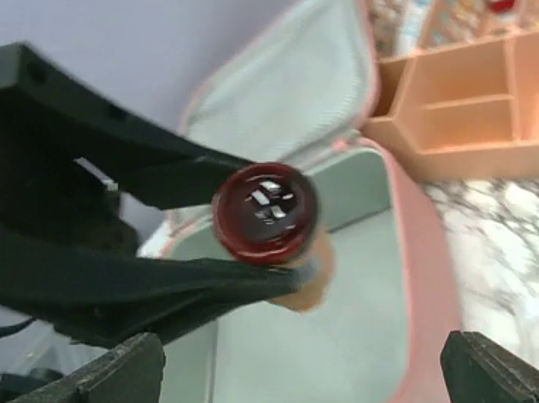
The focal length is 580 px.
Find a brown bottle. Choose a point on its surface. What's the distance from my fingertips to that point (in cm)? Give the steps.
Where the fingertips would meet: at (304, 342), depth: about 14.9 cm
Brown bottle: at (264, 210), depth: about 23.3 cm
Ahead = object depth - fingertip depth = 23.3 - 14.9 = 8.4 cm
Right of the fingertips: about -2.0 cm
Down from the fingertips: about -4.3 cm
Total distance = sqrt(ahead^2 + right^2 + down^2) = sqrt(8.4^2 + (-2.0)^2 + (-4.3)^2) = 9.6 cm
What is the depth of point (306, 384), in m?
0.474
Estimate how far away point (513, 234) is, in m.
0.431
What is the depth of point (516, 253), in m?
0.423
